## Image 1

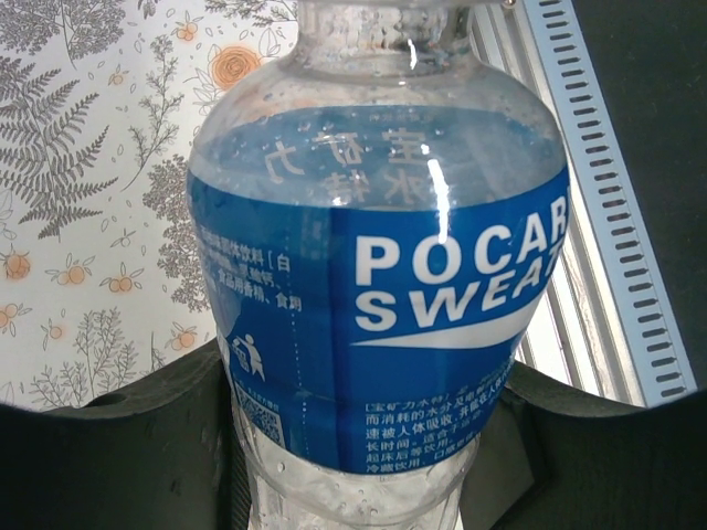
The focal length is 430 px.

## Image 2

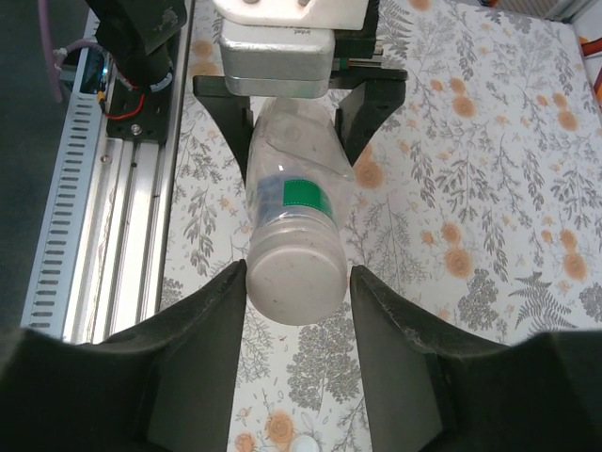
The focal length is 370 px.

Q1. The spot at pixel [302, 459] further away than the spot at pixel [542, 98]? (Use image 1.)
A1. No

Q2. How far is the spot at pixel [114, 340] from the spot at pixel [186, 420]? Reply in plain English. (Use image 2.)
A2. Between the spot at pixel [114, 340] and the spot at pixel [186, 420], the distance is 22 millimetres.

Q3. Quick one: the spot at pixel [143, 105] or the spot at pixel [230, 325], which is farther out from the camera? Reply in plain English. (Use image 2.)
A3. Of the two, the spot at pixel [230, 325] and the spot at pixel [143, 105], the farther is the spot at pixel [143, 105].

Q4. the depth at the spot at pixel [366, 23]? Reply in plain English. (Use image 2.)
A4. From the lens, the spot at pixel [366, 23] is about 133 millimetres away.

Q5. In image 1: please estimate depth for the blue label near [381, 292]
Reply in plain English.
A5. The camera is separated from the blue label near [381, 292] by 53 millimetres.

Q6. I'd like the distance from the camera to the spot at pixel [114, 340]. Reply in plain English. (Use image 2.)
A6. The spot at pixel [114, 340] appears at a camera distance of 74 millimetres.

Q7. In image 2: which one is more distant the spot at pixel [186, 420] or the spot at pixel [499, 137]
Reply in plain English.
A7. Checking the spot at pixel [186, 420] against the spot at pixel [499, 137], the farther from the camera turns out to be the spot at pixel [499, 137].

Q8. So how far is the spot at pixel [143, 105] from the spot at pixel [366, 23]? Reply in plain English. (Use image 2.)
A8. The spot at pixel [143, 105] and the spot at pixel [366, 23] sit about 409 millimetres from each other.

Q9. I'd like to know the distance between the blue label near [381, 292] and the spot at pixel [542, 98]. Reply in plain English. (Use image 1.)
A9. The real-world distance between the blue label near [381, 292] and the spot at pixel [542, 98] is approximately 352 millimetres.

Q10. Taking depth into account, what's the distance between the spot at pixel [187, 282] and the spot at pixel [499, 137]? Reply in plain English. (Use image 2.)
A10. The actual distance between the spot at pixel [187, 282] and the spot at pixel [499, 137] is close to 521 millimetres.

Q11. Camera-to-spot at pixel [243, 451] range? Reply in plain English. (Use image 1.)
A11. In camera coordinates, the spot at pixel [243, 451] has a depth of 99 millimetres.

